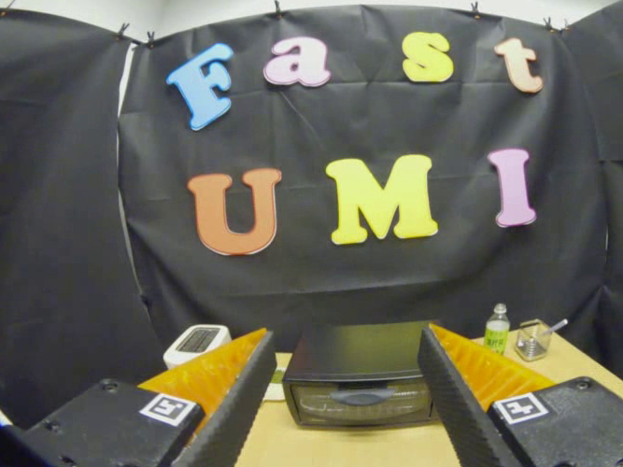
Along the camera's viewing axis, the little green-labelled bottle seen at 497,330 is 0.590 m out.
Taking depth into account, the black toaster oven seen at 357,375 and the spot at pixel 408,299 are 0.508 m apart.
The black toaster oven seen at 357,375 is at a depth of 0.469 m.
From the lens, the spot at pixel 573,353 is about 0.523 m away.
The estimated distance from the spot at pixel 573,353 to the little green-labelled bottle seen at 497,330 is 0.302 m.
